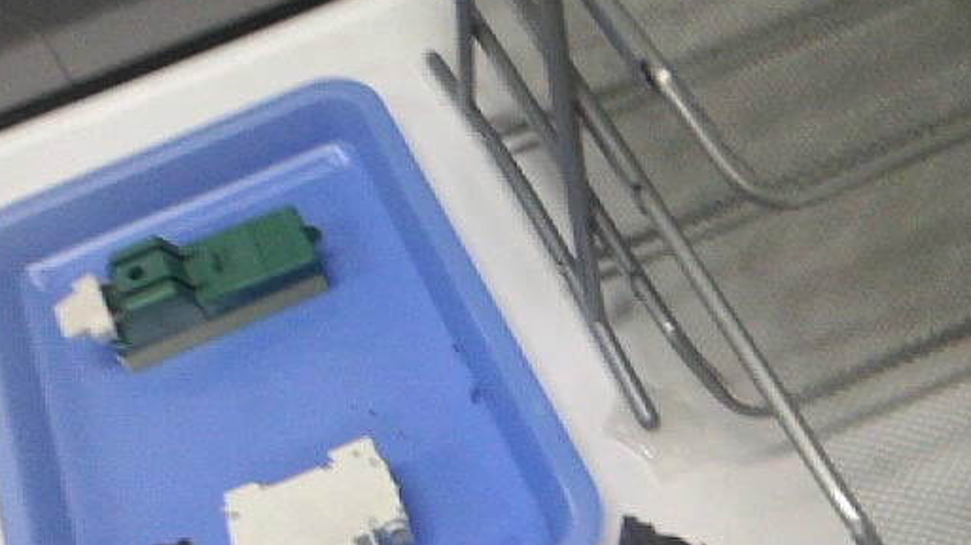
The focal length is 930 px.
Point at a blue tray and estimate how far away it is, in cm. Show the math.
Pixel: (116, 464)
Opposite edges: (5, 530), (499, 315)
Size in pixels = sqrt((499 - 5)^2 + (530 - 315)^2) = 539 px
Real size: about 25.5 cm
Depth = focal length * real size / size in pixels = 930 * 25.5 / 539 = 44.0 cm
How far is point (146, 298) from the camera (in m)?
0.465
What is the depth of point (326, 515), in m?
0.405
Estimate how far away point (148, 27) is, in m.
0.589
